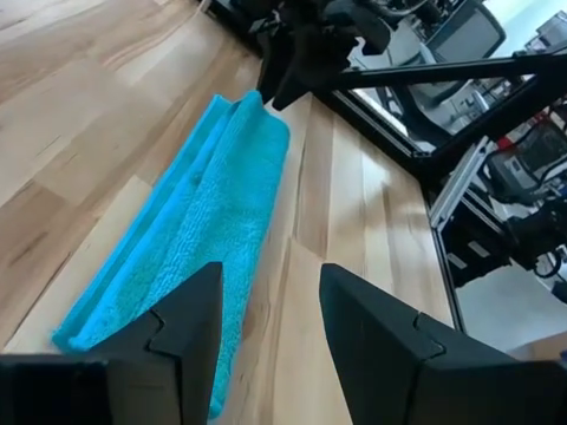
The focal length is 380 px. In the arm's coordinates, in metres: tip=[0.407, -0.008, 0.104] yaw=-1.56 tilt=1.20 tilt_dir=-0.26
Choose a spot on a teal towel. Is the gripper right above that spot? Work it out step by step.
Teal towel: pixel (202, 220)
Where the gripper would land: (124, 402)
Gap right in the image ≈ 0.026 m
Gap up in the image ≈ 0.126 m
Image right, in the arm's axes = (cos(yaw), sin(yaw)) = (cos(-1.56), sin(-1.56)) = (0.011, -1.000)
Image up, in the arm's axes = (-sin(yaw), cos(yaw)) = (1.000, 0.011)
Move = gap right × image right + gap up × image up = 0.026 × (0.011, -1.000) + 0.126 × (1.000, 0.011) = (0.126, -0.025) m
Goal = tip + move = (0.407, -0.008) + (0.126, -0.025) = (0.533, -0.033) m
Distance to move = √(0.126² + (-0.025)²) = 0.128 m
Lined up (within 0.02 m)? 0.128 ≥ 0.02, so no
